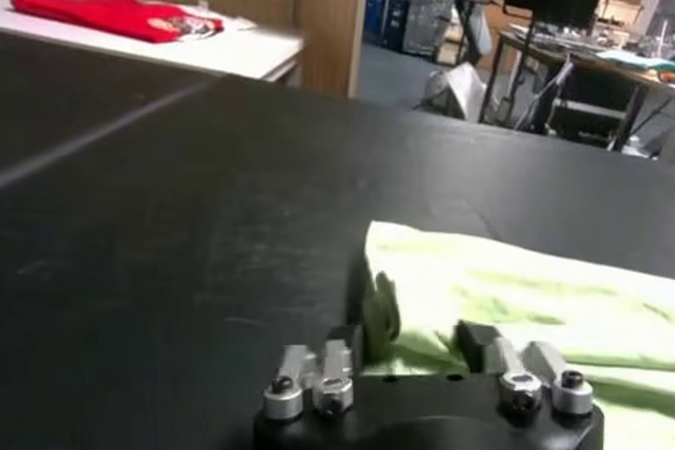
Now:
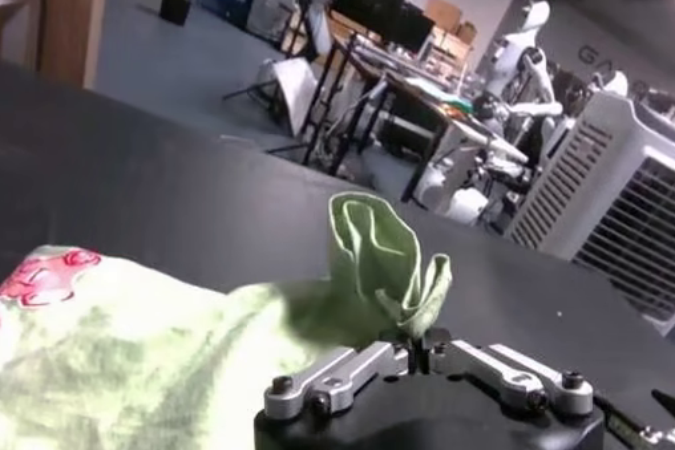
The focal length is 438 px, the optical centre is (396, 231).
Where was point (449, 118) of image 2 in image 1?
[663, 83]
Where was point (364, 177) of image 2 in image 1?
hidden
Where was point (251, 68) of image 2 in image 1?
[418, 84]
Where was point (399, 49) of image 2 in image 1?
[565, 30]
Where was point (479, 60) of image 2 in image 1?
[649, 20]
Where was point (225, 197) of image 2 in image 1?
[556, 176]
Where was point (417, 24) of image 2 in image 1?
out of view
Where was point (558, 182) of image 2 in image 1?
out of view
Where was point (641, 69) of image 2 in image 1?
out of view
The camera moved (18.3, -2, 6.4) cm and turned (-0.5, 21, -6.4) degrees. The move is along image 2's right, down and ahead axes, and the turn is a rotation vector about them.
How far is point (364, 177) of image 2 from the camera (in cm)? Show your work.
In image 1: hidden, so can't triangulate
Estimated depth: about 320.6 cm
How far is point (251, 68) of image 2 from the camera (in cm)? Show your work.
In image 1: (418, 84)
Lens distortion: small
Corrected for the turn = (418, 84) rotated by (0.5, -21, 6.4) degrees = (271, 67)
Shift in x = 271 - 251 = 20 px
Pixels from centre = 271 - 396 = -125 px
Depth = (focal length * move right - pixels from centre * move ahead) / shift = (438 * 18.3 - (-125) * 6.4) / 20 = (8015.4 - (-800)) / 20 = 8815.4 / 20 = 440.8 cm
